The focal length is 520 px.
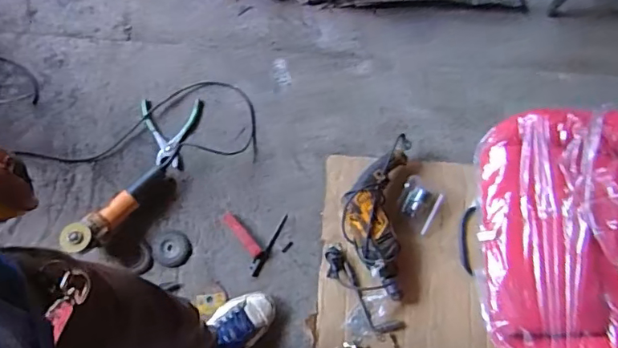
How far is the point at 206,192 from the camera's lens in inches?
49.50

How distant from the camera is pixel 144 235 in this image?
48.22 inches

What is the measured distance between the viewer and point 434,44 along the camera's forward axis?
4.535ft

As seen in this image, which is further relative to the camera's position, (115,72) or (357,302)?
(115,72)

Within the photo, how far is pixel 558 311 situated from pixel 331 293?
1.554ft

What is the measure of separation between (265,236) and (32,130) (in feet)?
2.131

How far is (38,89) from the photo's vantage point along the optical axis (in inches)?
52.32

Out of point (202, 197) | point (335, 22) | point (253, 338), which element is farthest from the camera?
point (335, 22)

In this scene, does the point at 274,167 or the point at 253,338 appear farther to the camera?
the point at 274,167

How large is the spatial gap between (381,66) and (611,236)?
665 mm

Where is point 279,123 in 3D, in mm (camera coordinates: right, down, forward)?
(-75, -129, 1331)

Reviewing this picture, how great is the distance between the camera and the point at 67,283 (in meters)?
0.499

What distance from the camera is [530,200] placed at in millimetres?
1084

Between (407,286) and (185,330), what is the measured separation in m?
0.598

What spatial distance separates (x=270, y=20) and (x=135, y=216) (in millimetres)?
625

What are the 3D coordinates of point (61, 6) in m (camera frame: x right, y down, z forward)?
(-0.665, -0.449, 1.391)

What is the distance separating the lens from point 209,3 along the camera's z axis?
1400 millimetres

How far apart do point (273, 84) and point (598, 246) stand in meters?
0.827

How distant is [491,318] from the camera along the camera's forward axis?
1.077 metres

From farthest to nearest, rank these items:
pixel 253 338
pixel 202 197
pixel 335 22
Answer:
pixel 335 22
pixel 202 197
pixel 253 338

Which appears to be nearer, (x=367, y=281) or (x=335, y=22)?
(x=367, y=281)

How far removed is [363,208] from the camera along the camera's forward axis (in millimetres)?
1184

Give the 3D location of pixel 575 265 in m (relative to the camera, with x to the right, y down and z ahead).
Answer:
(0.537, 0.185, 1.042)
